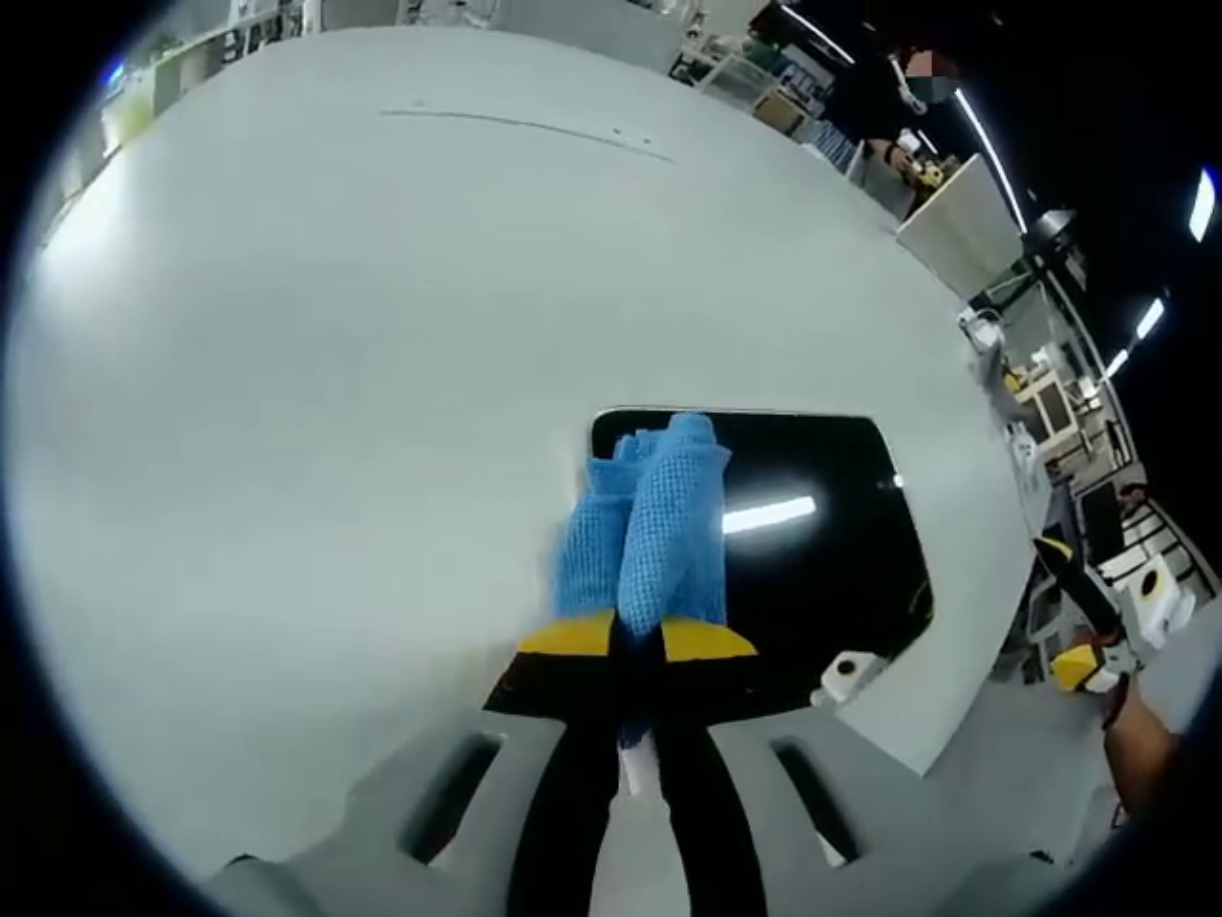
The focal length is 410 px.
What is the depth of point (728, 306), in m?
0.246
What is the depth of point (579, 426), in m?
0.161
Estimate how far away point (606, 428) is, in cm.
16.3
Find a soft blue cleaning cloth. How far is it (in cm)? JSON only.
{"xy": [642, 553], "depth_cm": 11.9}
